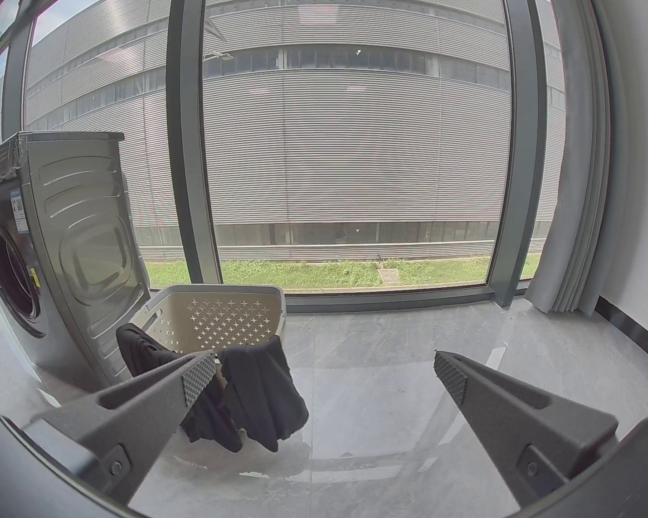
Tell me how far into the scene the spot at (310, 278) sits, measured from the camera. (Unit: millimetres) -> 1133
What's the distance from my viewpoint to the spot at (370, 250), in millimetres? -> 1085
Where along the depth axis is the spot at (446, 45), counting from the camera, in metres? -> 0.688
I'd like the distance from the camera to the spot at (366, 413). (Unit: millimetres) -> 647
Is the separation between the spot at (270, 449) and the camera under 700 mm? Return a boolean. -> True
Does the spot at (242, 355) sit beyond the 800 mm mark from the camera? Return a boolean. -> False
